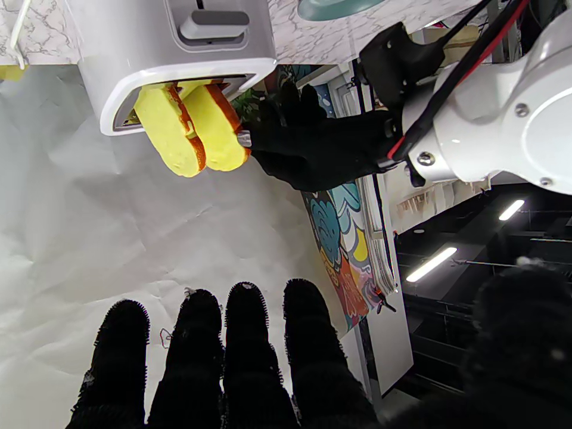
From where this photo was taken, how far away is the point at (569, 204)?
=> ~4888 millimetres.
need distance the point at (569, 204) to the point at (407, 51)
=> ~6019 millimetres.
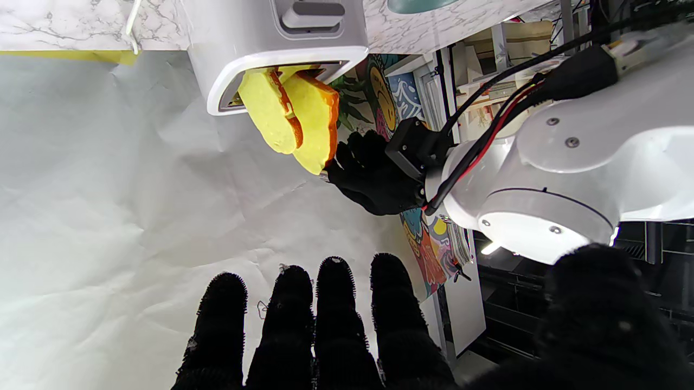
From where this photo was taken, how far away is the point at (105, 71)?
=> ~721 millimetres.
need distance the point at (621, 91) to the point at (105, 71)
=> ~955 millimetres.
